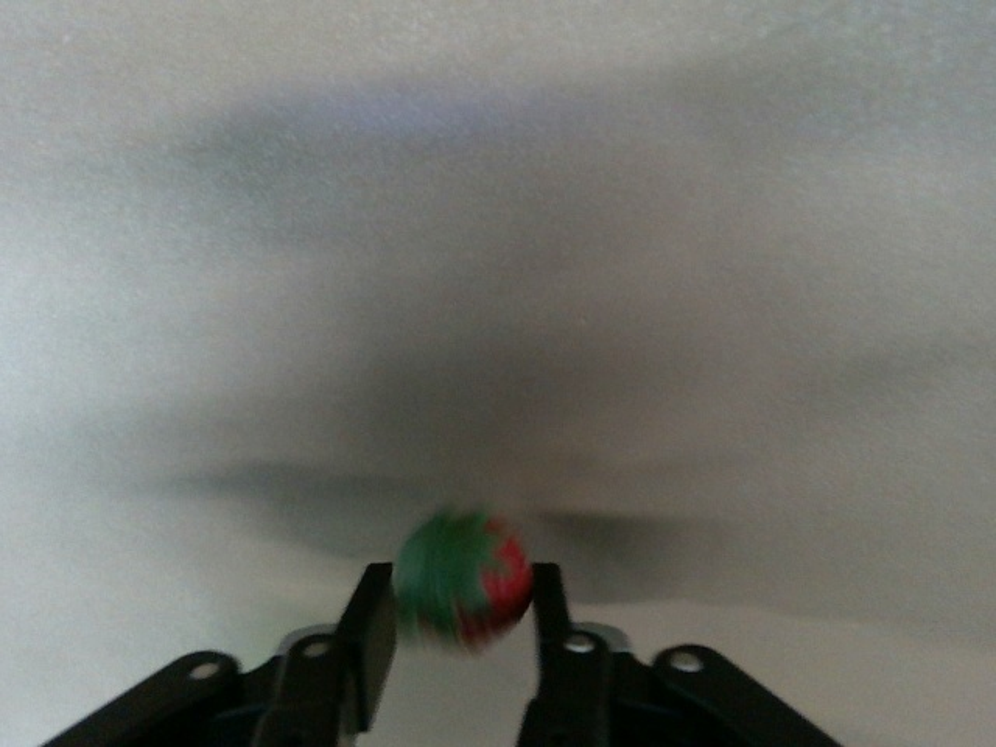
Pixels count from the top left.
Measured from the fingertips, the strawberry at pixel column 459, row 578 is 1.2 inches away.
